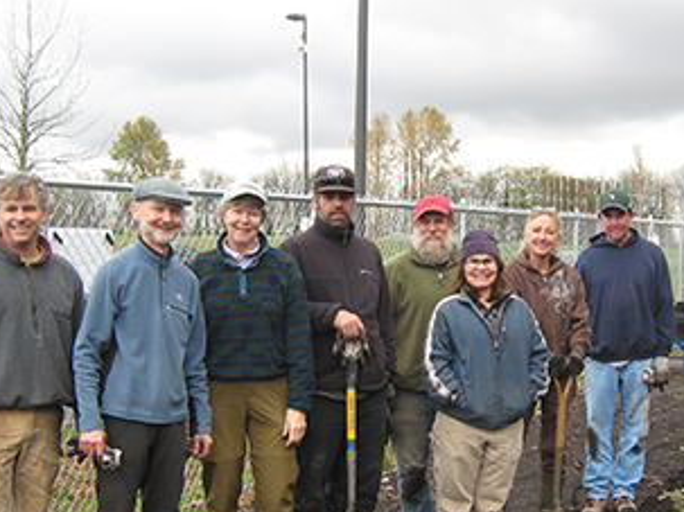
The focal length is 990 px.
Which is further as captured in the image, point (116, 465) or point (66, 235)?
point (66, 235)

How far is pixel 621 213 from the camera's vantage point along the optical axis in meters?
6.16

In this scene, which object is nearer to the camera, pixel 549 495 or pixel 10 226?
pixel 10 226

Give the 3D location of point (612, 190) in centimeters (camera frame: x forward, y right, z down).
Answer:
(620, 173, -42)

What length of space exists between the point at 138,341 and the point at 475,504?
186 centimetres

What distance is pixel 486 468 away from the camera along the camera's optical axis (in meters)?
4.85

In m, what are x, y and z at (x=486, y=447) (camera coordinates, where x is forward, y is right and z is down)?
(4.85, 0.72, 0.96)

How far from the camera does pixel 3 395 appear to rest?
4141 millimetres

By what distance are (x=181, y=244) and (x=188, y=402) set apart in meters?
1.40

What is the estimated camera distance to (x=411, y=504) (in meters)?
5.24

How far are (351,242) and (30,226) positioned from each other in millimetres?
1515

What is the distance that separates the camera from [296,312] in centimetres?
458

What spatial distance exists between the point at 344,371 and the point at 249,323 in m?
0.56

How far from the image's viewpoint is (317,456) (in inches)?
190

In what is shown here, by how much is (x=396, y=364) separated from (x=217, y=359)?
1017 mm

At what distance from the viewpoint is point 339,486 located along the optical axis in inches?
197

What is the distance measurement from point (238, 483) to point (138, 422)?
0.59m

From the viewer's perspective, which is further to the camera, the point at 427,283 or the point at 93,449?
the point at 427,283

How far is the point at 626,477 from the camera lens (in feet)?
20.6

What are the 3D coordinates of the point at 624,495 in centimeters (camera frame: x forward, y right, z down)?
(623, 184, 156)

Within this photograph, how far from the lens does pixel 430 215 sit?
5209 mm
